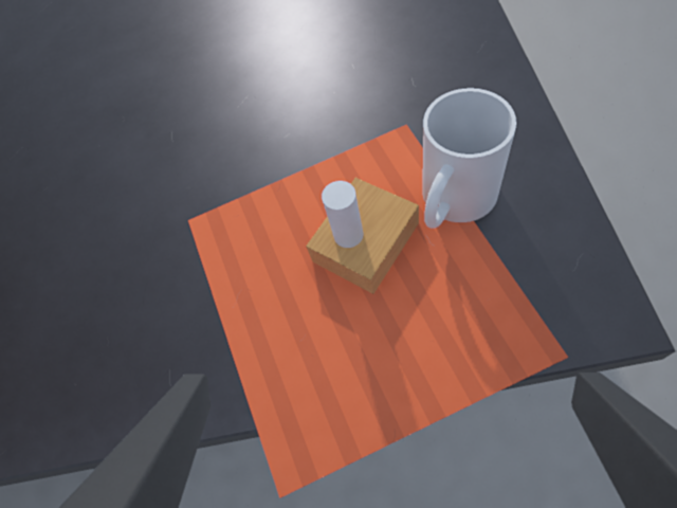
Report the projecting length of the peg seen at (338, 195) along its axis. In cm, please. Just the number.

6.3

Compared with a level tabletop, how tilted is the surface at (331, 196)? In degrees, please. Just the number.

0

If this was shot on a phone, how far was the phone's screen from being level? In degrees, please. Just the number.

29

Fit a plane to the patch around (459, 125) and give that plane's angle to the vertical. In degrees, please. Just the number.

0

